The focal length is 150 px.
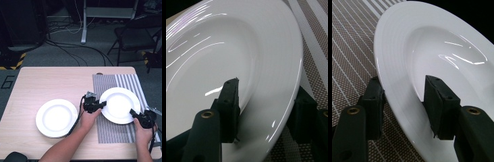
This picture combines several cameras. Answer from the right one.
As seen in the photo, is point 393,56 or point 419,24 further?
point 419,24

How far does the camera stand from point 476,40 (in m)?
0.221

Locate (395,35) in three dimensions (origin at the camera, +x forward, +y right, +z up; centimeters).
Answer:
(12.7, -1.5, 4.0)

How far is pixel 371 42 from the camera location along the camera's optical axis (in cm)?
19.9

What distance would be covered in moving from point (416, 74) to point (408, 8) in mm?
77

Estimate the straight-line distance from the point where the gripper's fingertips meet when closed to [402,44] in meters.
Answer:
0.043

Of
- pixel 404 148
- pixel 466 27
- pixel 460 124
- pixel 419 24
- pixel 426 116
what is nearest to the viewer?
pixel 460 124

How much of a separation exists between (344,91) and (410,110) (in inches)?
2.95

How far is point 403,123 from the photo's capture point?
8.2 cm

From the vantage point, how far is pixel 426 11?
0.189 metres

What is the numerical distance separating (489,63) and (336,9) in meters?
0.230

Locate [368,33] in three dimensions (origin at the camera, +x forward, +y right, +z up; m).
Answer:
(0.207, -0.065, 0.069)

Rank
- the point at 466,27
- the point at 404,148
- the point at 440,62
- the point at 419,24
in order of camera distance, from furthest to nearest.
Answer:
the point at 466,27, the point at 440,62, the point at 419,24, the point at 404,148

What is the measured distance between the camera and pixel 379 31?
10.9 centimetres

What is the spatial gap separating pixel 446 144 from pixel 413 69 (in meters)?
0.095

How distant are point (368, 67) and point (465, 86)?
12.6 centimetres

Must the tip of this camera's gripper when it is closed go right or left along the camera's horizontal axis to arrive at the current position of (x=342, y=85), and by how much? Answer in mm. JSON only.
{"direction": "left", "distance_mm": 62}

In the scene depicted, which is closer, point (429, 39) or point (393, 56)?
point (393, 56)

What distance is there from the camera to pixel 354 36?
186 millimetres

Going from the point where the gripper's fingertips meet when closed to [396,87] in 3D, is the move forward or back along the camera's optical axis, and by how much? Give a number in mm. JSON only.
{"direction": "back", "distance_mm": 20}

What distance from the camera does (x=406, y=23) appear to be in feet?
0.510

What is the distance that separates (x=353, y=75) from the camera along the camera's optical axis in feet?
0.487

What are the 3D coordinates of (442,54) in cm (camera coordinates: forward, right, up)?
(20.2, 3.8, 3.4)

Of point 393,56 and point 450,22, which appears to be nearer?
point 393,56

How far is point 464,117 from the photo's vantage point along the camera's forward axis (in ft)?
0.230

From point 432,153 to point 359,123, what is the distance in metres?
0.044

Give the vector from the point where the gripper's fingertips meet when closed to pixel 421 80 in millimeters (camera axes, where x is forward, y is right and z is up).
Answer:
(55, 15, 8)
